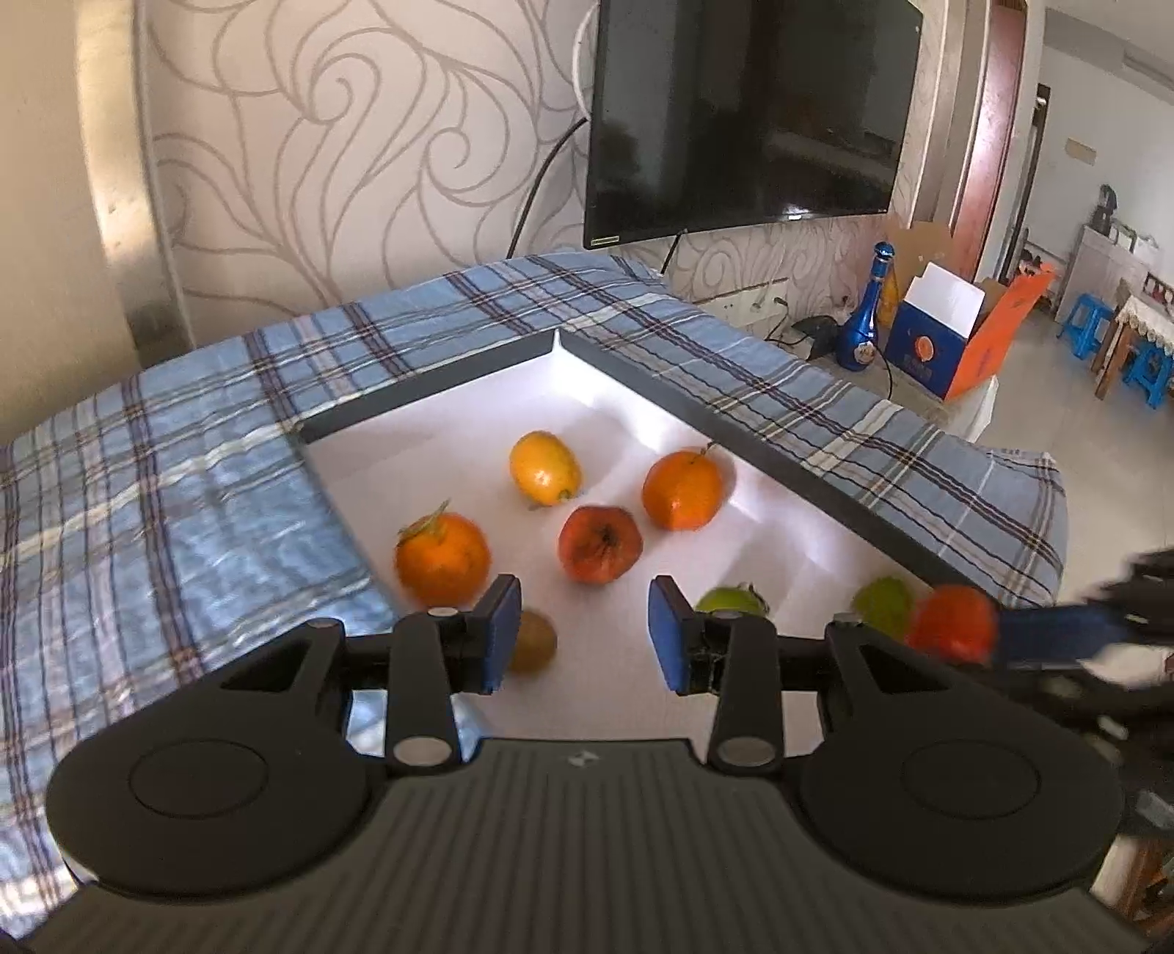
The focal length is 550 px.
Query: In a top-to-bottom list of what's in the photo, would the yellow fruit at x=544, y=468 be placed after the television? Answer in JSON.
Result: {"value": "yes"}
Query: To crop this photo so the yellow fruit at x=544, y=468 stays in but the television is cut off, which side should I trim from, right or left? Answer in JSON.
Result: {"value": "right"}
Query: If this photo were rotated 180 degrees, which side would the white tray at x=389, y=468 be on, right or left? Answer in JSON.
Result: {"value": "right"}
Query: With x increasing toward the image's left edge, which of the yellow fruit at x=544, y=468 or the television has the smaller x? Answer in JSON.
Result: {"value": "the television"}
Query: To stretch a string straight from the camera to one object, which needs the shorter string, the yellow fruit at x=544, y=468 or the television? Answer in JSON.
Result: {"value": "the yellow fruit"}
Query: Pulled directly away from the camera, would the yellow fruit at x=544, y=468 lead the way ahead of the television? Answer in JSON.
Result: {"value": "no"}
